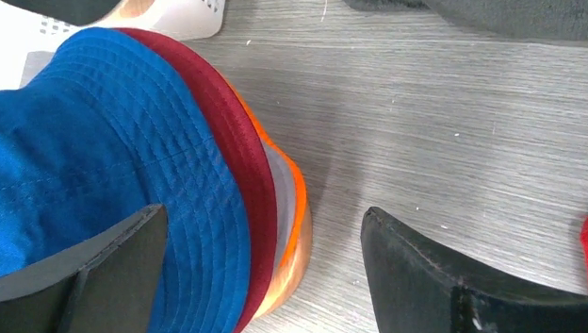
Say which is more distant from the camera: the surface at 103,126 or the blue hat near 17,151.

Of the pair the surface at 103,126 and the blue hat near 17,151, the one farther out is the surface at 103,126.

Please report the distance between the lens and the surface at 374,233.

The distance between the lens and the surface at 374,233 is 13.2cm.

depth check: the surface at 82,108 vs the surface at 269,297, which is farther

Of the surface at 82,108 and the surface at 269,297, the one sitting further away is the surface at 269,297.

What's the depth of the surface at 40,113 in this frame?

The surface at 40,113 appears at a camera distance of 17.3cm.

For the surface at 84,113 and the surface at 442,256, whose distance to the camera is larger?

From the camera's viewpoint, the farther of the surface at 84,113 and the surface at 442,256 is the surface at 84,113.

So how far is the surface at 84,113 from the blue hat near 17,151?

The Euclidean distance from the surface at 84,113 to the blue hat near 17,151 measures 3.6cm.

